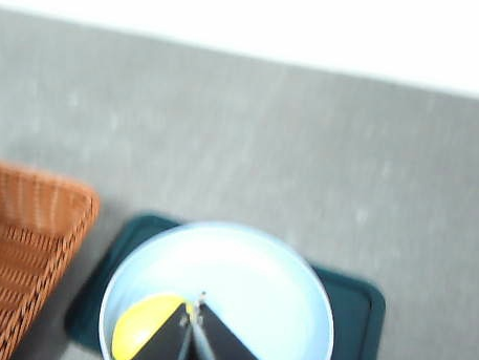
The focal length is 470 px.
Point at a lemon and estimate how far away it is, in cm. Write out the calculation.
Location: (145, 317)
Endpoints: (111, 348), (177, 295)
Apparent span = sqrt((177 - 111)^2 + (348 - 295)^2) = 85 px
Real span: about 6.6 cm
Distance = focal length * real span / apparent span = 470 * 6.6 / 85 = 36.5 cm
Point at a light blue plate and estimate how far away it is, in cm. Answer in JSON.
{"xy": [263, 291], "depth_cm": 44.4}
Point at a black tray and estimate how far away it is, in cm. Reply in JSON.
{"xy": [356, 301], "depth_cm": 44.1}
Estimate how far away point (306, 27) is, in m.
0.679
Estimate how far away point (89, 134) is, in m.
0.617
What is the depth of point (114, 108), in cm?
65.3
